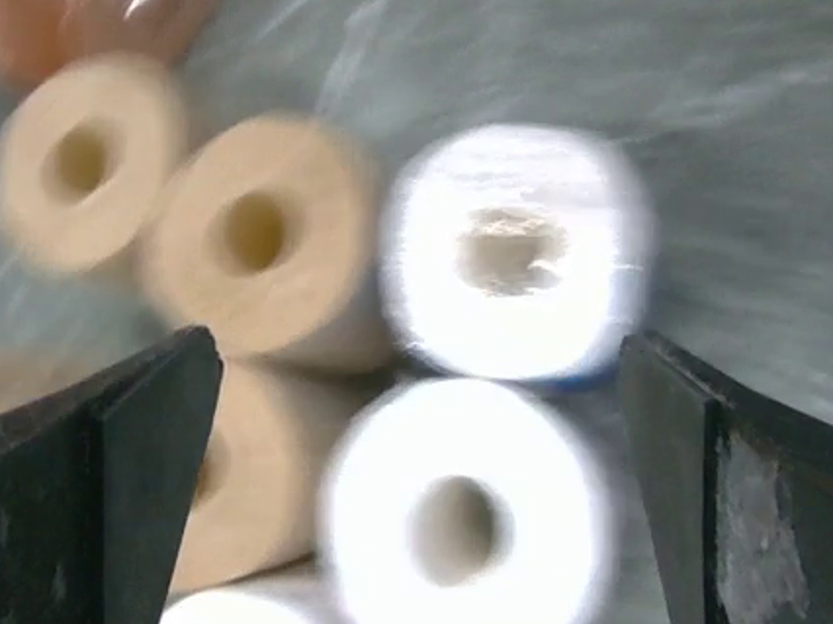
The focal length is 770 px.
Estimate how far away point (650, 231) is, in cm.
40.9
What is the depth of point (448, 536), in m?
0.30
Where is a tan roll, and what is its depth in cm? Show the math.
Position in the image: (261, 247)
Edges: (253, 120), (270, 356)
Apparent size = sqrt((270 - 253)^2 + (356 - 120)^2) = 237 px
Physical size ≈ 11.1 cm
Distance = focal length * physical size / apparent size = 770 * 11.1 / 237 = 36.1 cm
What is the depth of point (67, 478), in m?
0.09
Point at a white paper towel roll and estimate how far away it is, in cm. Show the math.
Position in the image: (464, 501)
Edges: (321, 537), (613, 537)
Apparent size = 613 - 321 = 292 px
Physical size ≈ 11.1 cm
Distance = focal length * physical size / apparent size = 770 * 11.1 / 292 = 29.3 cm
